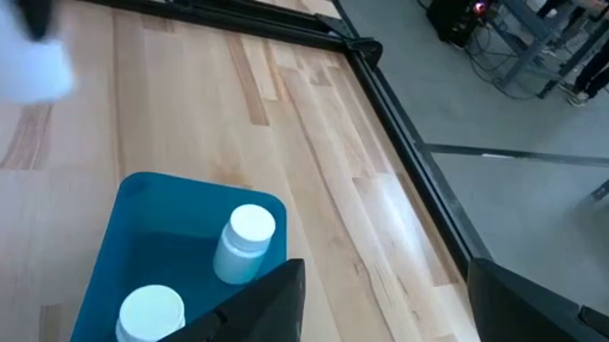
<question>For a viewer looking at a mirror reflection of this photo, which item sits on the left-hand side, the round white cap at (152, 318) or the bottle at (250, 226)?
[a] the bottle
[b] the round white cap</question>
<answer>a</answer>
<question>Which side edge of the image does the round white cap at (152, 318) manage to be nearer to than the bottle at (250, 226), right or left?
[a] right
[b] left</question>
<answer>b</answer>
